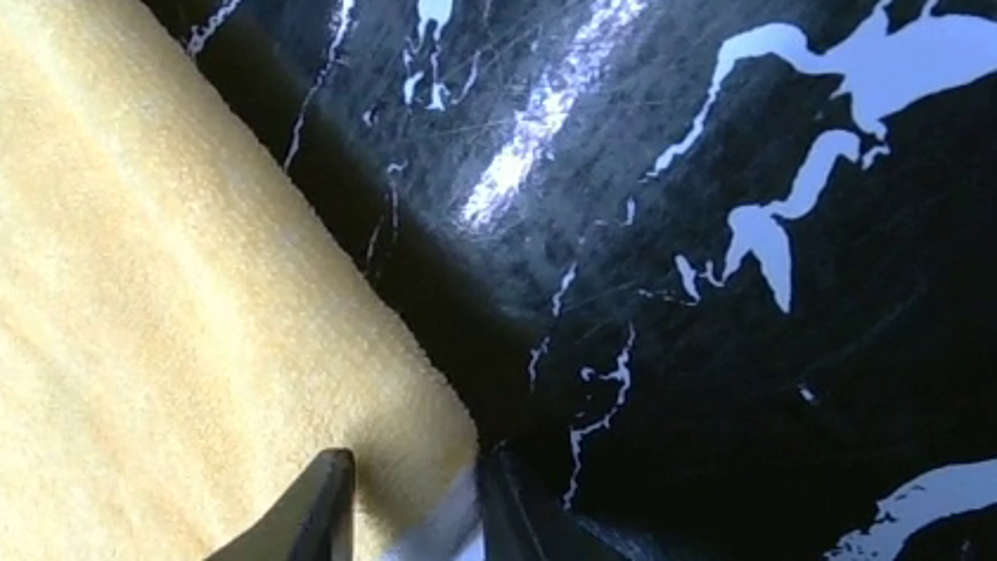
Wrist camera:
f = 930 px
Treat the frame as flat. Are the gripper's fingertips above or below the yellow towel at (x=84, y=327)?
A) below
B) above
A
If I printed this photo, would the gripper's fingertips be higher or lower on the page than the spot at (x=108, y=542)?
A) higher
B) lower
A
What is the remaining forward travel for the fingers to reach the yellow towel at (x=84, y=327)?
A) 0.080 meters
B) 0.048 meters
B
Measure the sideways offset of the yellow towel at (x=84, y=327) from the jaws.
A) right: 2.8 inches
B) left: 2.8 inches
B
